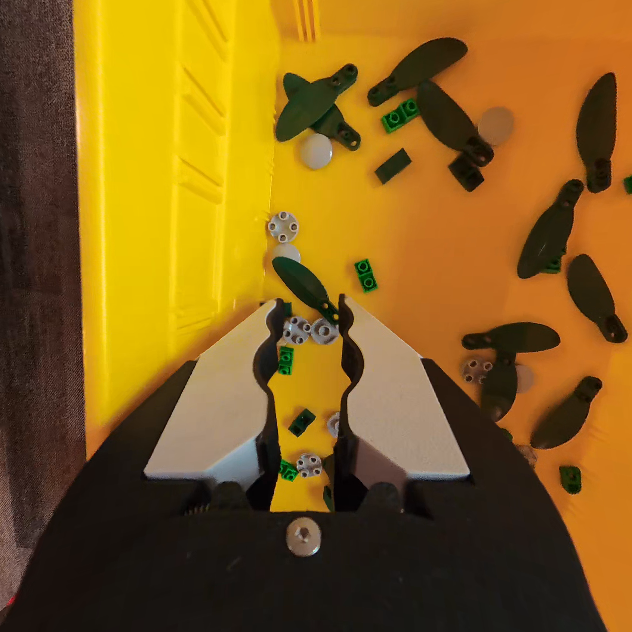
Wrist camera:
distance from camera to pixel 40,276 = 96 cm
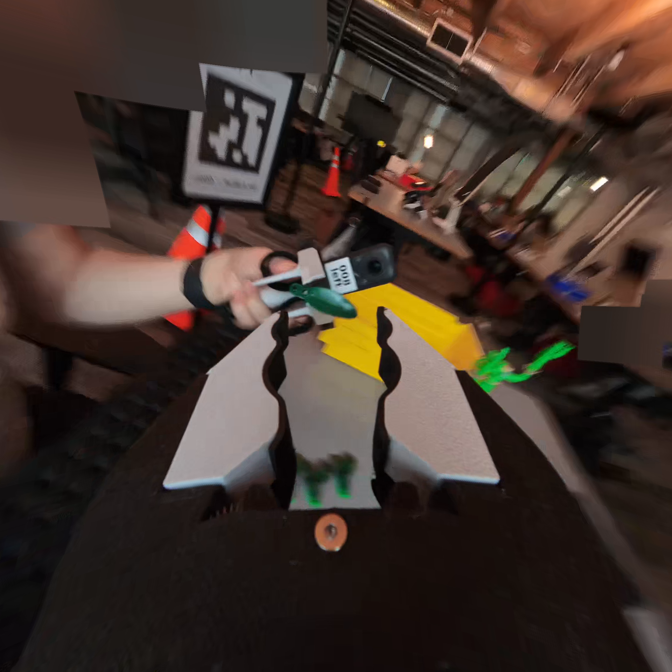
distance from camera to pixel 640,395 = 206 cm
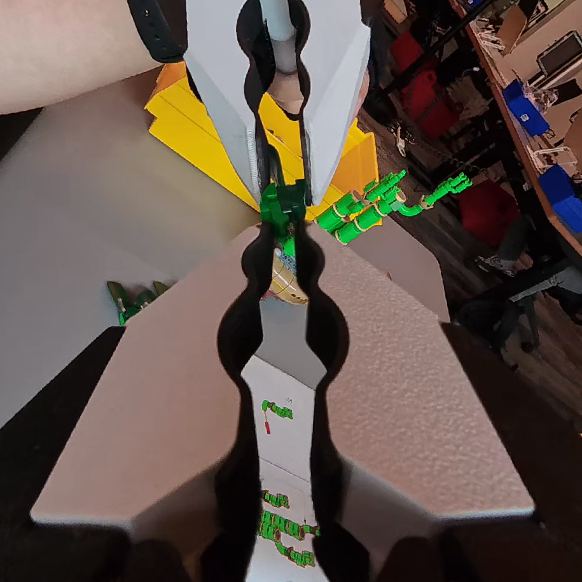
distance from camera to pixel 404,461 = 7 cm
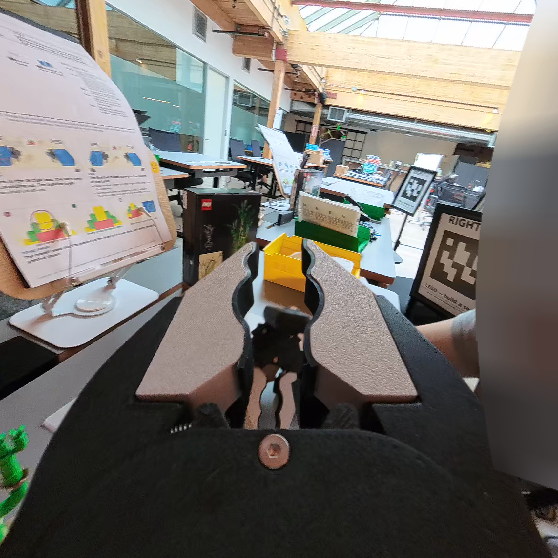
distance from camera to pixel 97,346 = 49 cm
